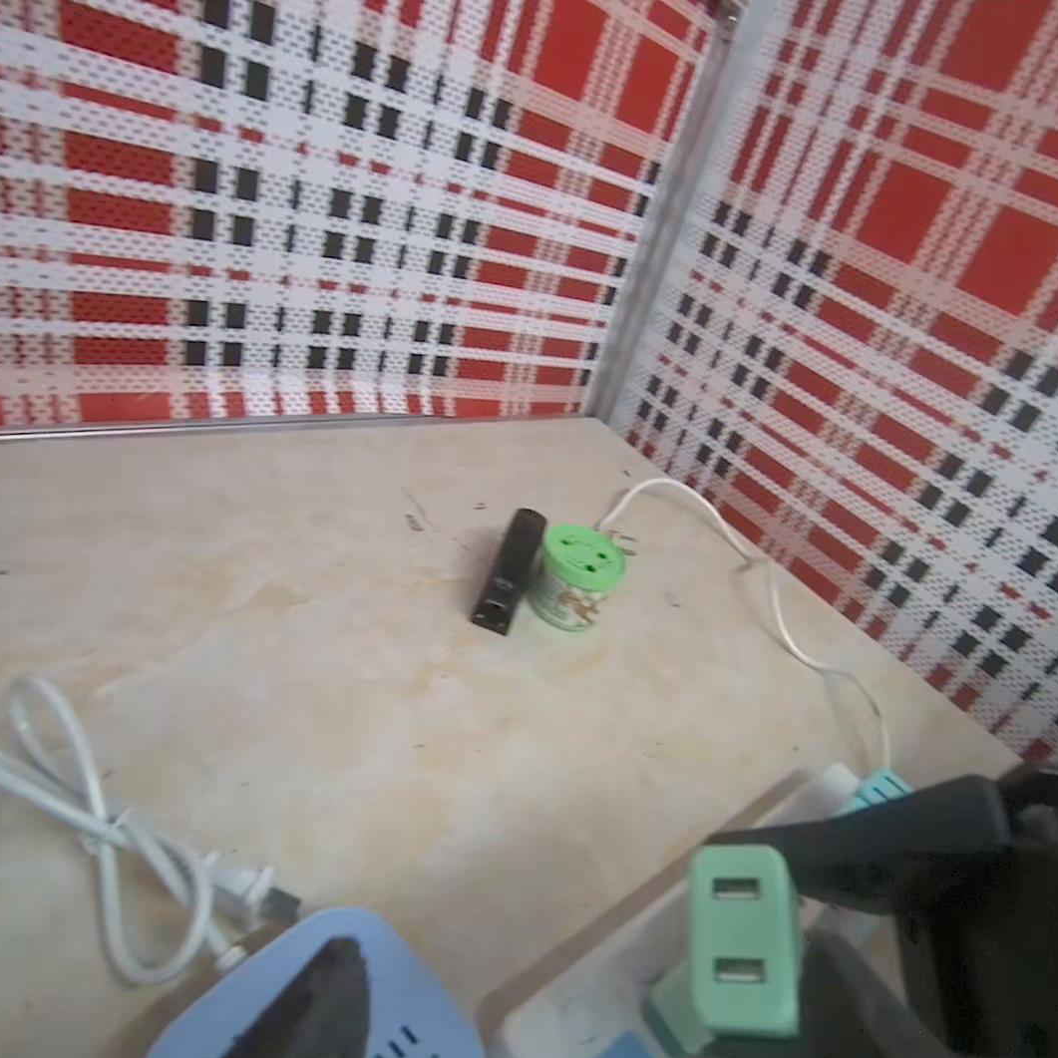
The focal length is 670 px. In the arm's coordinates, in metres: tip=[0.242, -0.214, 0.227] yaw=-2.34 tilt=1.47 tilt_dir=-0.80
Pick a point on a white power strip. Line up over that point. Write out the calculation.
White power strip: pixel (574, 1045)
Going straight down, the gripper lands: below the image
Gap right in the image ≈ 0.061 m
Gap up in the image ≈ 0.085 m
Image right, in the arm's axes = (cos(yaw), sin(yaw)) = (cos(-2.34), sin(-2.34)) = (-0.696, -0.718)
Image up, in the arm's axes = (-sin(yaw), cos(yaw)) = (0.718, -0.696)
Move = gap right · image right + gap up · image up = 0.061 · (-0.696, -0.718) + 0.085 · (0.718, -0.696) = (0.019, -0.103) m
New position = tip + move = (0.242, -0.214) + (0.019, -0.103) = (0.261, -0.317) m
Distance to move = √(0.019² + (-0.103)²) = 0.105 m
Lined up to begin with (within 0.02 m)? 0.105 ≥ 0.02, so no
